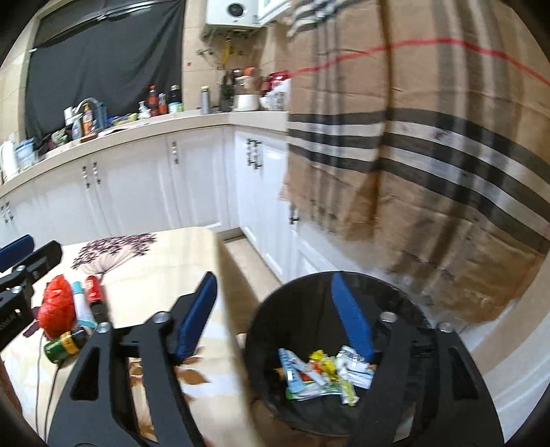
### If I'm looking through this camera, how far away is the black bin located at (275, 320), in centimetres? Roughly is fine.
Approx. 32 cm.

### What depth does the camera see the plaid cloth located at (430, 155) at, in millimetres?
Approx. 208 mm.

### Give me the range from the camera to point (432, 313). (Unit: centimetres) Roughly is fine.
Approx. 27 cm.

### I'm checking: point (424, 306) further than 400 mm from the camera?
No.

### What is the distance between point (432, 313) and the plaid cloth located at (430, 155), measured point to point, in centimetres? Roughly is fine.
Approx. 27 cm.

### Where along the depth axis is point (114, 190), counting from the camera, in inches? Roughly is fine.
Approx. 33 in.

